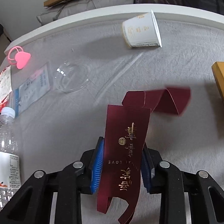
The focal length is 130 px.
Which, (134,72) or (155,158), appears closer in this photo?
(155,158)

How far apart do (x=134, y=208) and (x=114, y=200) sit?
0.110 feet

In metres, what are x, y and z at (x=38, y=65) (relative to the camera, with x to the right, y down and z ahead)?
(-0.182, -0.110, 0.270)

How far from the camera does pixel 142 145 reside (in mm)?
105

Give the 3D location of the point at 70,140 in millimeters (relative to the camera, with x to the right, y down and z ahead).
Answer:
(-58, 40, 175)

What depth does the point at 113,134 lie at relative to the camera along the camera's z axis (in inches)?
4.46

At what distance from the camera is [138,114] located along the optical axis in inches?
4.29

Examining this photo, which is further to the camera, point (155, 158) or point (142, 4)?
point (142, 4)

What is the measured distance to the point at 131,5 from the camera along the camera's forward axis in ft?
0.83

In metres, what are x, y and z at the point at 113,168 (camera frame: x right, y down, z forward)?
(0.001, 0.051, 0.111)

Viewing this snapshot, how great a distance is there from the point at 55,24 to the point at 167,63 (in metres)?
0.35

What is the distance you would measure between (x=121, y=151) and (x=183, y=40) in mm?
231

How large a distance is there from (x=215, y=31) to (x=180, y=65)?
175 mm

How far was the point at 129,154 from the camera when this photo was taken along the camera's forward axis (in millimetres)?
107

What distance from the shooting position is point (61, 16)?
63.5cm

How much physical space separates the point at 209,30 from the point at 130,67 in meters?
0.23

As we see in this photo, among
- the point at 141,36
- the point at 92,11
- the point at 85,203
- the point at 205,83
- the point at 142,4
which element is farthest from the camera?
the point at 92,11

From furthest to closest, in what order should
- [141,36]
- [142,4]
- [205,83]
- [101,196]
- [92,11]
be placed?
[92,11], [142,4], [141,36], [205,83], [101,196]

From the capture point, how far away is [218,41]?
17.9 cm

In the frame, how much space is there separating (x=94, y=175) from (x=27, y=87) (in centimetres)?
26.8

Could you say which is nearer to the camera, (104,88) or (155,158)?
(155,158)

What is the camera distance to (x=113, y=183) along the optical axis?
0.11m

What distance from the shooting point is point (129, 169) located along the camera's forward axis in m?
0.11
